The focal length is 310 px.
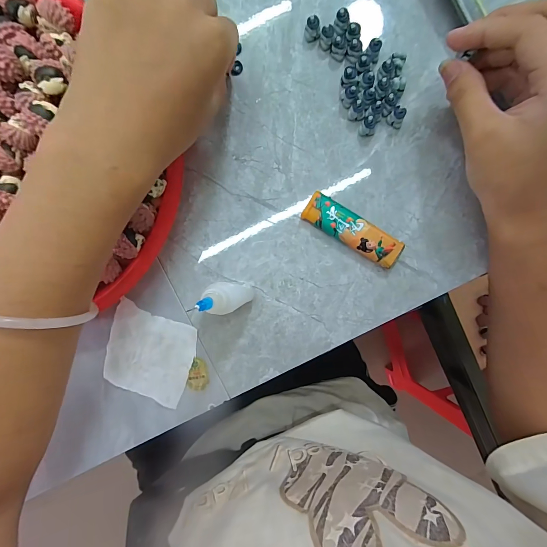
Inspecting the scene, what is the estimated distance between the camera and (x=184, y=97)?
158 millimetres

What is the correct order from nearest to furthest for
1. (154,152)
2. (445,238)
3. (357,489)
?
(154,152) → (357,489) → (445,238)

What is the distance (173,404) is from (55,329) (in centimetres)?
11.6

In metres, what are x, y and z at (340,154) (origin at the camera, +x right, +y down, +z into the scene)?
(0.052, -0.090, 0.235)

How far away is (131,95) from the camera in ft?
0.491

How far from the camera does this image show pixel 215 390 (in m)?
0.243

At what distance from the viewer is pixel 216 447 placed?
1.191ft

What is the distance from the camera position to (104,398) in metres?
0.250

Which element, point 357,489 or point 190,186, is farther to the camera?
point 190,186

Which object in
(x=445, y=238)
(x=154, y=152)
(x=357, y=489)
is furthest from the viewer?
(x=445, y=238)

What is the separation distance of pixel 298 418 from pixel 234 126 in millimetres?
322

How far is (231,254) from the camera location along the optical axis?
9.50 inches

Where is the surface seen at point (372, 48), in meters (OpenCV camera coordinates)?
(0.072, -0.162, 0.223)

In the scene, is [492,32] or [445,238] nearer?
[492,32]

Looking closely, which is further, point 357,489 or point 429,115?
point 429,115

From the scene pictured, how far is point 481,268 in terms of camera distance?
229 mm

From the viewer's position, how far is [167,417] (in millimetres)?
247

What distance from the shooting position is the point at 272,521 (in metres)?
0.197

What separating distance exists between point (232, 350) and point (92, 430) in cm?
13.1

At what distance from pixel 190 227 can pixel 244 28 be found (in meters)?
0.155

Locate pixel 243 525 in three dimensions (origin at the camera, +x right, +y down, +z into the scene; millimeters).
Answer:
(-20, 169, 203)

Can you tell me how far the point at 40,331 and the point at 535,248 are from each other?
286mm

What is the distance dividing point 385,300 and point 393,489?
12.8cm
